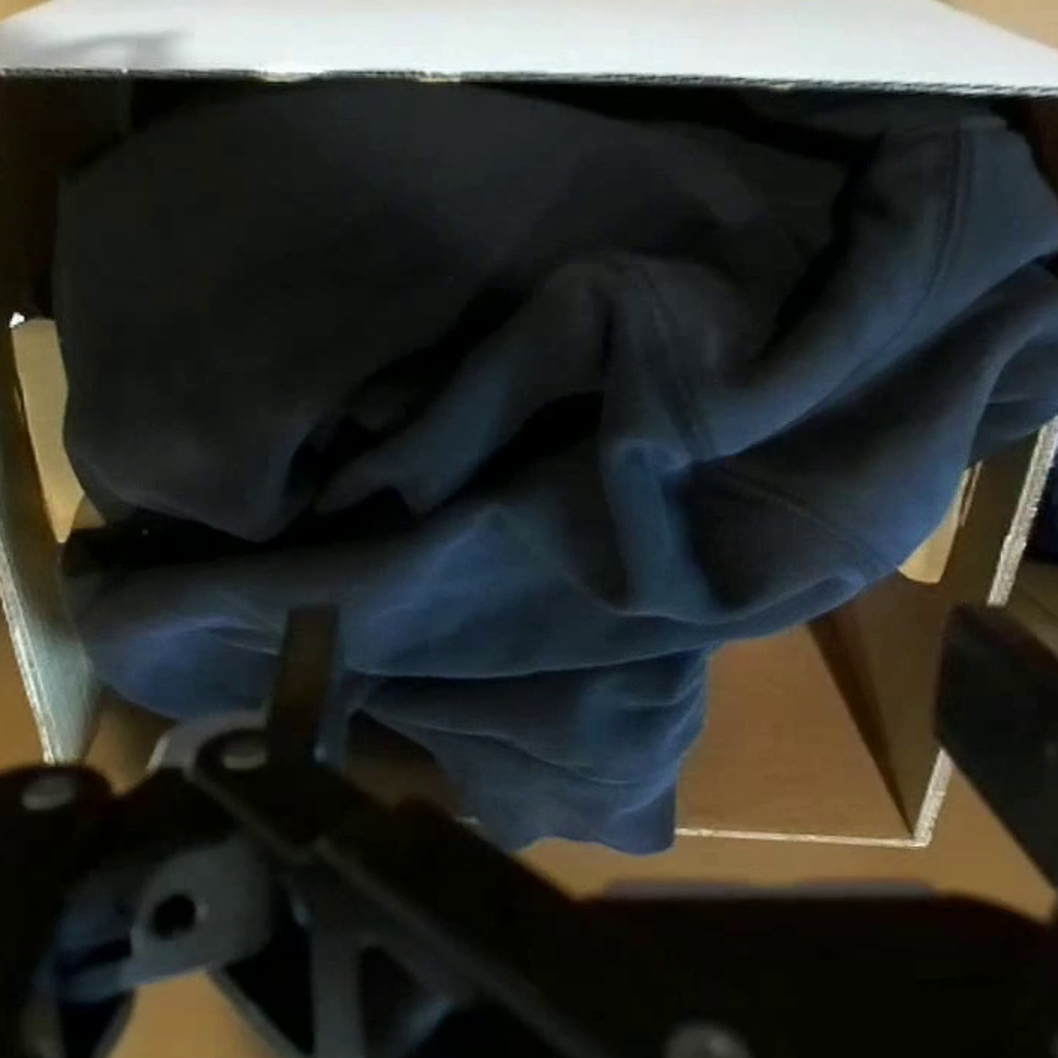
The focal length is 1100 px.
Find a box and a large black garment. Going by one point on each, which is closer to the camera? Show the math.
Box: pixel (820, 767), depth ≈ 52.3 cm
Large black garment: pixel (553, 372), depth ≈ 32.3 cm
Compare the depths: 32.3 < 52.3
Answer: large black garment
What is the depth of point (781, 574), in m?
0.341
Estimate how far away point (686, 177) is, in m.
0.333
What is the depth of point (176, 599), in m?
0.411
